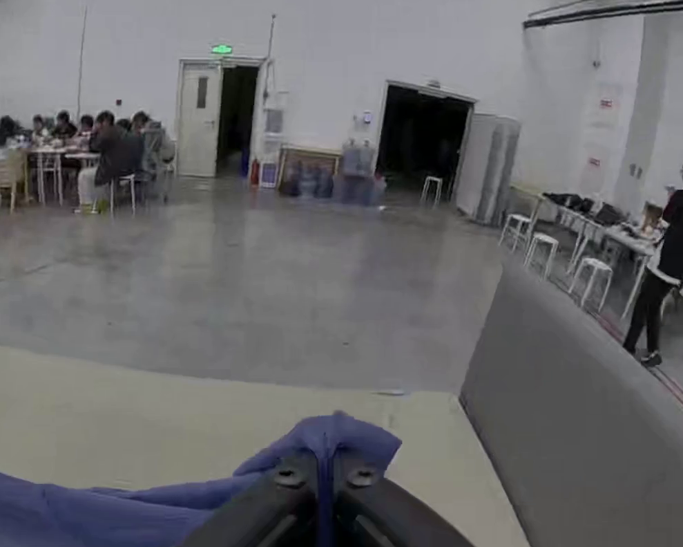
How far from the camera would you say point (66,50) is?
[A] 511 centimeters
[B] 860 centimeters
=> [A]
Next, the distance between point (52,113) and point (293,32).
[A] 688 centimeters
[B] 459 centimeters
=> [B]
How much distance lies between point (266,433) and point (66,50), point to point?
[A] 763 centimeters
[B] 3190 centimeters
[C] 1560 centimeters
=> [A]
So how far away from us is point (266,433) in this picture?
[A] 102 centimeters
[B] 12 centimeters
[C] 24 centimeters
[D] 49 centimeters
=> [A]
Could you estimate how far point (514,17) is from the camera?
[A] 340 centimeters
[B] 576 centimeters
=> [B]
